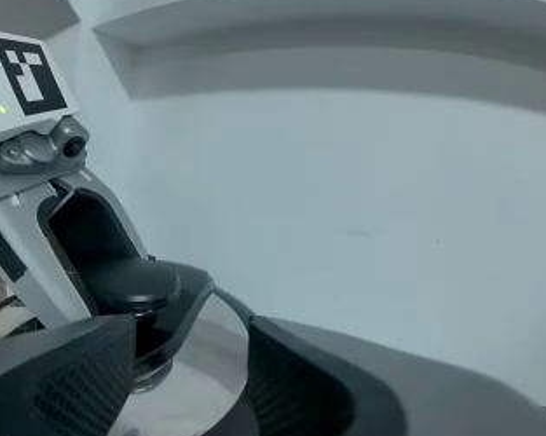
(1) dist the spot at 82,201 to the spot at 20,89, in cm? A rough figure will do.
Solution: Around 9 centimetres.
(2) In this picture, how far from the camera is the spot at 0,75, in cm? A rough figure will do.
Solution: It's 7 centimetres away.
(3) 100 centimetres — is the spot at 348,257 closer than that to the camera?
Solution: yes
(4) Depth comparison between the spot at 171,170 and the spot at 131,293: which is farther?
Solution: It would be the spot at 171,170.
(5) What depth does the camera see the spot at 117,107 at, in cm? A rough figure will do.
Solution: Approximately 55 centimetres.
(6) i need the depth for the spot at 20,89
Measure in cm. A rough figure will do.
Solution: Roughly 8 centimetres.
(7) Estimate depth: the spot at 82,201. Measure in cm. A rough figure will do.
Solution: Somewhere near 15 centimetres.
